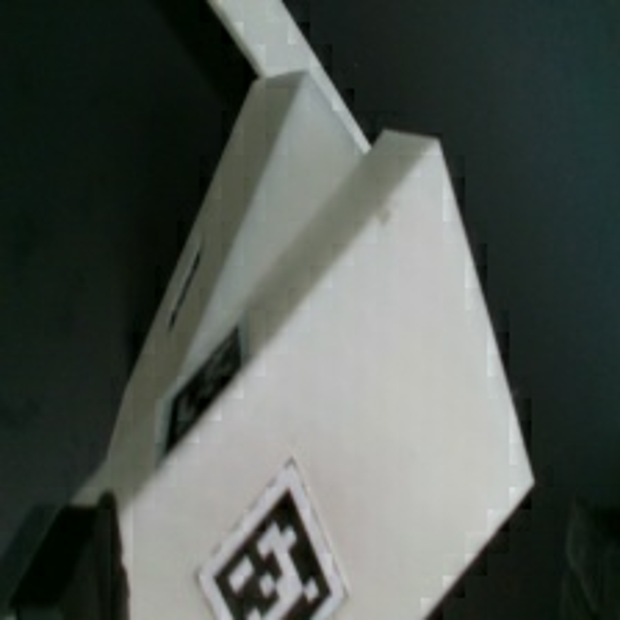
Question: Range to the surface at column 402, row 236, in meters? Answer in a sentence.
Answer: In this image, the depth of the surface at column 402, row 236 is roughly 0.093 m.

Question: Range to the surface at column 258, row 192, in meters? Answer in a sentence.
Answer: In camera coordinates, the surface at column 258, row 192 has a depth of 0.117 m.

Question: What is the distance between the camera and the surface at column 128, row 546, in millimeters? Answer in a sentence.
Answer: The distance between the lens and the surface at column 128, row 546 is 90 mm.

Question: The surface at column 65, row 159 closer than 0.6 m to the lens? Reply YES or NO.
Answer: YES

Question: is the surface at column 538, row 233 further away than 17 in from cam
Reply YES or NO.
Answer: NO

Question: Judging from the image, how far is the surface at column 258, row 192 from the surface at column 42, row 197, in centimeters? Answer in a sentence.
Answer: Measured point to point, the surface at column 258, row 192 and the surface at column 42, row 197 are 16.8 cm apart.

